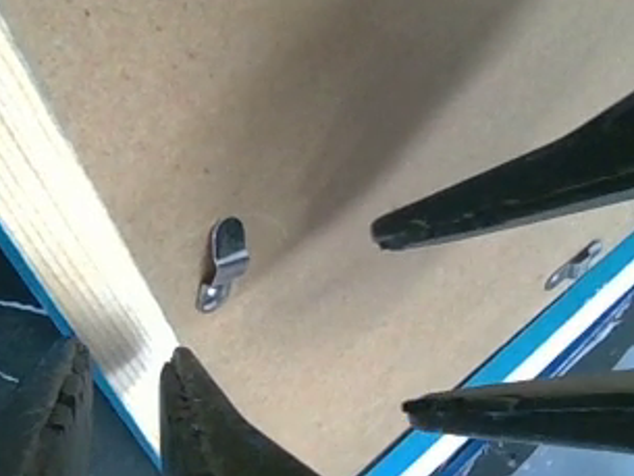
For this image, determine the depth of the surface at (622, 389). Report lengths in centimetres. No need to be exact. Leave out the unit. -> 14
Q: distance between the surface at (622, 389) and the surface at (329, 148), in centimetres? No need to be exact. Leave out the unit. -> 7
Find how much deeper the surface at (269, 310) is than the surface at (48, 227) in this image. Report lengths in centimetres. No need to be exact. Leave out the unit. -> 6
How far is the surface at (129, 142) from me, looking through this camera, in centimetres? No need to be exact. Leave out the unit. -> 14
Can you tell if the surface at (329, 148) is more than 40cm away from the camera? Answer yes or no. -> no
How far back from the lens is the surface at (134, 339), in centimetres? No need to be exact. Leave out the unit. -> 16
How much distance separates the camera from the surface at (454, 233), in centimetres? No need to be exact. Leave out the unit. -> 15
